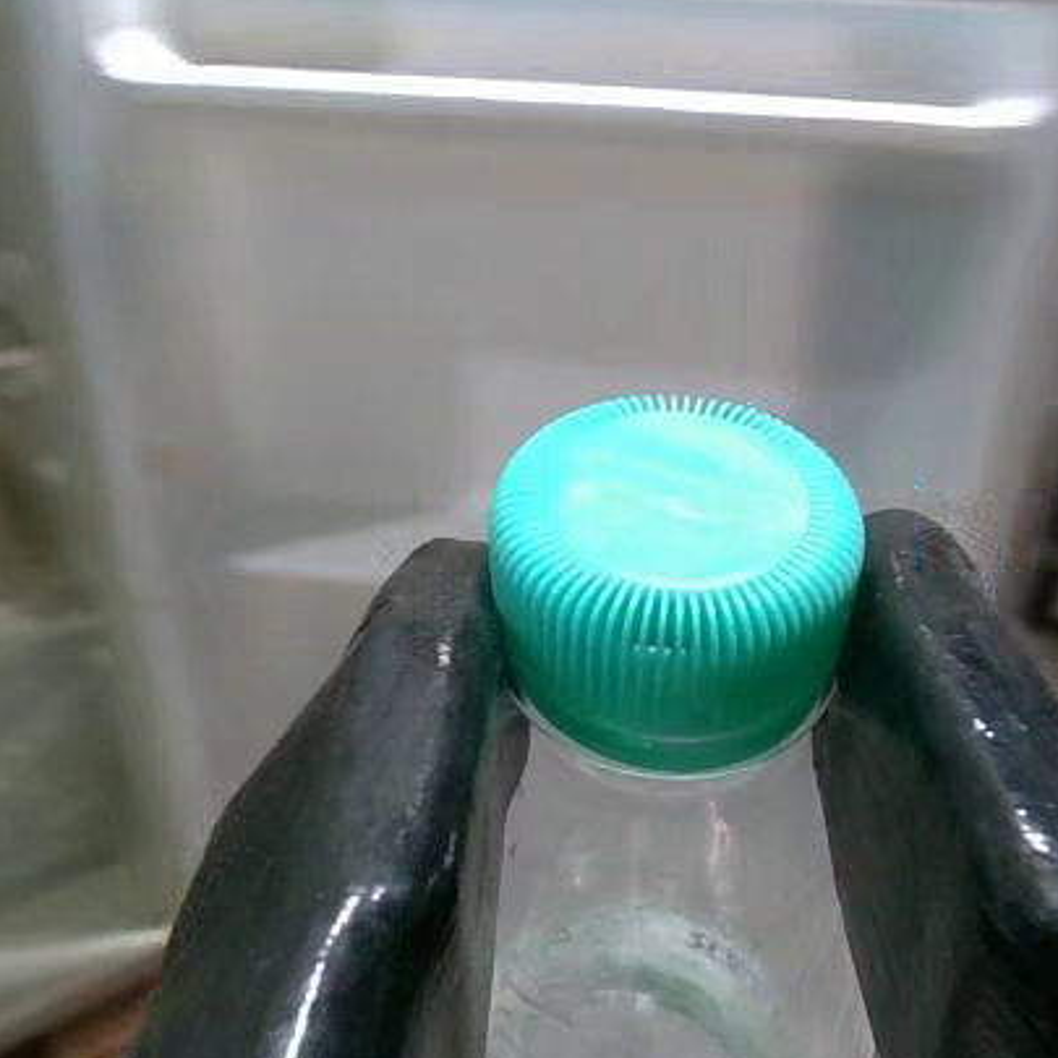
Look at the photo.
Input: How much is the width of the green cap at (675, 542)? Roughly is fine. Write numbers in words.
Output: Twenty-eight millimetres
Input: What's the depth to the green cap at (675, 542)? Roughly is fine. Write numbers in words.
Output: Eighty millimetres
